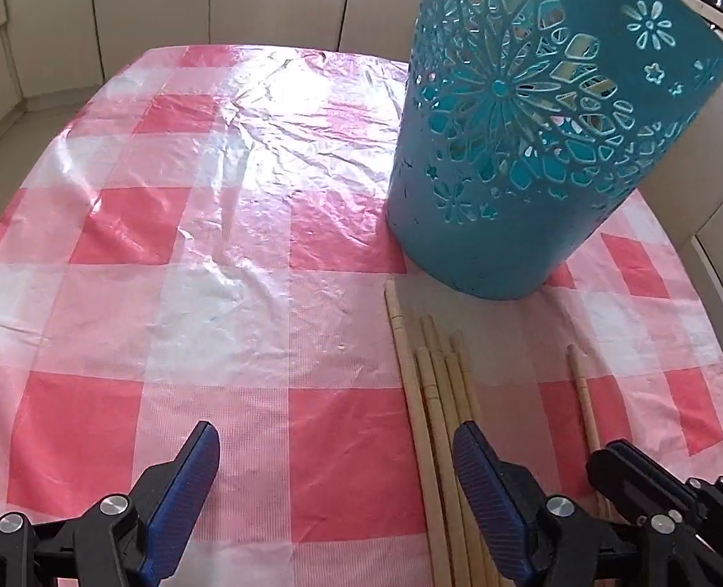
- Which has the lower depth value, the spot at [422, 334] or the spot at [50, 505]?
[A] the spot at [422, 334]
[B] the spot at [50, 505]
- [B]
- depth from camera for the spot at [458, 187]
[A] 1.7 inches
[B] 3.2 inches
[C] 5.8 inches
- [C]
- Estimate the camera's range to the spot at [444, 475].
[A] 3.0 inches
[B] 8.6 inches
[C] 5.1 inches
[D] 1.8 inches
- [C]
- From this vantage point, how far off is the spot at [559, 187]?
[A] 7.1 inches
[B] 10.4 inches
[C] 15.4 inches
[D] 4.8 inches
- [D]
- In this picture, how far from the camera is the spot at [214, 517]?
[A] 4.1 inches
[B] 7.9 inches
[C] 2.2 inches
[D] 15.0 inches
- [A]
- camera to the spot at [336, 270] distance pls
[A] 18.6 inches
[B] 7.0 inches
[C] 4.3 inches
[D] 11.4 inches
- [B]
